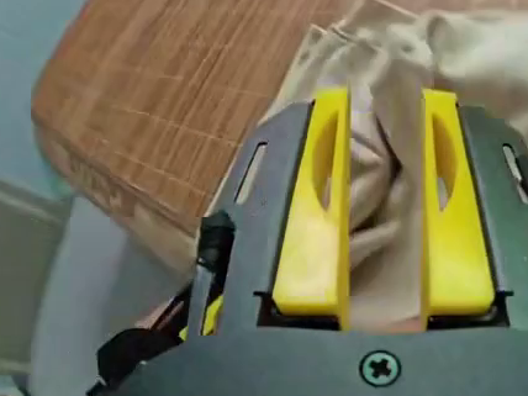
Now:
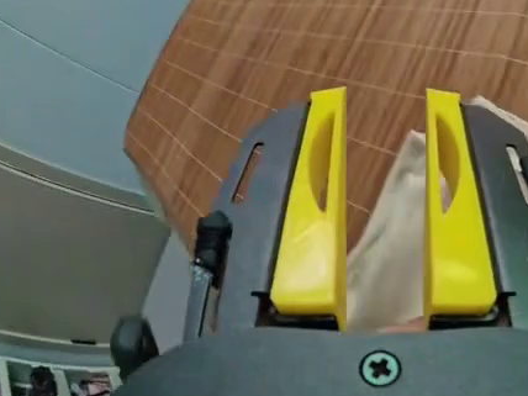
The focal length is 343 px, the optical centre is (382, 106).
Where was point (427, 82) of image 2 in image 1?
[317, 6]
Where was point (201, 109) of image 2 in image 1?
[112, 58]
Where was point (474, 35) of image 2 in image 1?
out of view
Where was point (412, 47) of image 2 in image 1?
out of view
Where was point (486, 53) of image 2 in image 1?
out of view
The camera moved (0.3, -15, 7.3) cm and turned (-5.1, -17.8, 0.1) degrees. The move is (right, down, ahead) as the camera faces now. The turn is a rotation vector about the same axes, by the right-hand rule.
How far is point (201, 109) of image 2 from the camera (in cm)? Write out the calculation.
Same point in image 1: (112, 58)
Lens distortion: too large to triangulate
Depth by eye ≈ 58.1 cm
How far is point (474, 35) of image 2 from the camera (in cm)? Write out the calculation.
Same point in image 1: out of view, so can't triangulate
Depth by eye ≈ 36.5 cm
